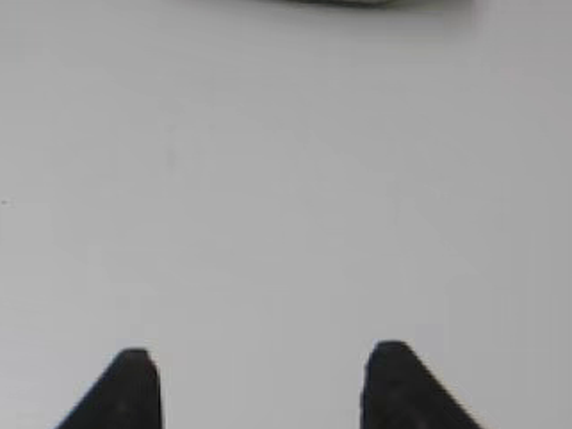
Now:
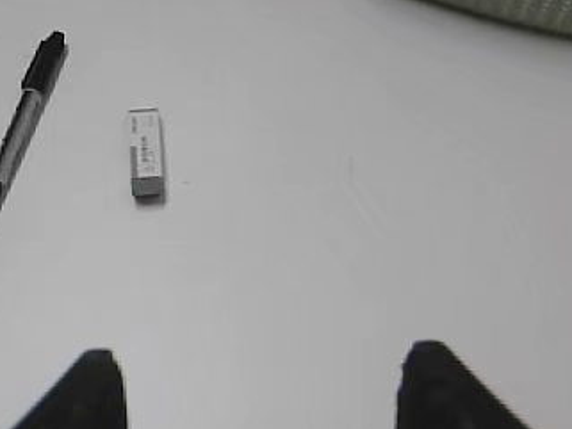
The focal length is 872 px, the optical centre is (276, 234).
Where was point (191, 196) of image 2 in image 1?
[9, 218]
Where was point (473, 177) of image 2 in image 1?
[290, 151]
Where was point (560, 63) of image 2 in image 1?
[353, 30]
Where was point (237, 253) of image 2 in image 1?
[70, 265]
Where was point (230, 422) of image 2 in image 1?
out of view
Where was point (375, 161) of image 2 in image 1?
[194, 150]
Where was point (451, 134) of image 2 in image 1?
[263, 113]
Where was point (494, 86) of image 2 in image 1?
[296, 61]
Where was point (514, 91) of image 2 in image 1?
[315, 63]
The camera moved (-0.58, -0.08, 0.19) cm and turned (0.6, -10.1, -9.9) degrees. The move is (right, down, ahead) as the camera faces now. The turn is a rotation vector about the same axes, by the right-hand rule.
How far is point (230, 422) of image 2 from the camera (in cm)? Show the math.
In image 1: out of view, so can't triangulate
Estimated depth ≈ 34.8 cm
